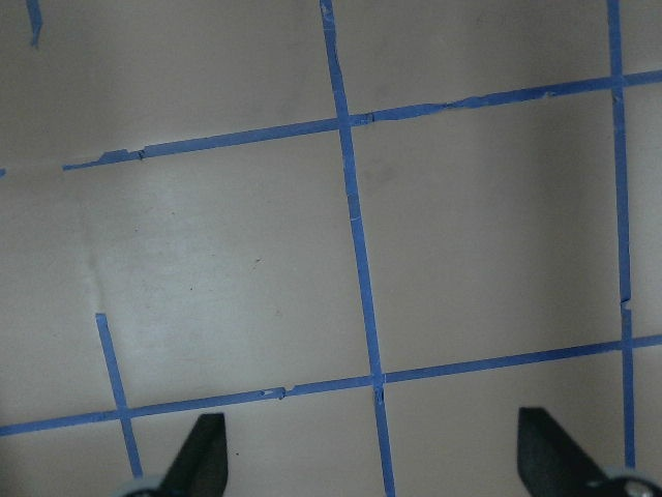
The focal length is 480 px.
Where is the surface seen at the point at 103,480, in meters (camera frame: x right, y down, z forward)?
(-0.230, 0.233, 0.480)

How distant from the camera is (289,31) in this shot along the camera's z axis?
406mm

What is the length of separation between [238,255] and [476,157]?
0.230 m

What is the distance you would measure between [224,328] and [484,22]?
1.163 ft

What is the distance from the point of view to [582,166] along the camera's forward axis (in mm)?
426

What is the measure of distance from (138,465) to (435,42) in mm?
486

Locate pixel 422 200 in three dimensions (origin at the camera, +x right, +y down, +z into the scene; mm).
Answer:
(80, -43, 431)

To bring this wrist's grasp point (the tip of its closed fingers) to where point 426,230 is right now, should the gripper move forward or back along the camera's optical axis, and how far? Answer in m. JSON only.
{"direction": "forward", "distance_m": 0.276}

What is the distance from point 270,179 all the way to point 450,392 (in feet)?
0.868

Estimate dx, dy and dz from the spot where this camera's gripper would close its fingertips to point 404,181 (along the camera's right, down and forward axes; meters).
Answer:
(0.052, -0.117, 0.268)

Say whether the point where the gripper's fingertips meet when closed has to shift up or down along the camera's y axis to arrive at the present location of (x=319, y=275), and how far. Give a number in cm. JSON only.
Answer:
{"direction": "up", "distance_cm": 3.2}

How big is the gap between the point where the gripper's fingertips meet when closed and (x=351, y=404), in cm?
32.0

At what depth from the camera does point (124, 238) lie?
1.433ft

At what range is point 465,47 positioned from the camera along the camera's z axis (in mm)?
409

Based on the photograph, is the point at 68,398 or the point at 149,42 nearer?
the point at 149,42

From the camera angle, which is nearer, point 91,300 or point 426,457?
point 91,300

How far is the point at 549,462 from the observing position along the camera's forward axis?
0.405 ft

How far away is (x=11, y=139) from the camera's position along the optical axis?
421 millimetres

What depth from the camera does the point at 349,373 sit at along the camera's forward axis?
0.460 meters

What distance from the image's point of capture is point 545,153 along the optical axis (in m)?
0.424

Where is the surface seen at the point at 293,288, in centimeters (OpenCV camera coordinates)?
(-3.7, 3.7, 44.6)

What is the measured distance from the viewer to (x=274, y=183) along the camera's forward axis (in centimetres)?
42.9

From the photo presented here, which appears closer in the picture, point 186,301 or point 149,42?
point 149,42

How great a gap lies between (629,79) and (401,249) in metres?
0.244

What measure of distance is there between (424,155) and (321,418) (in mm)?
268
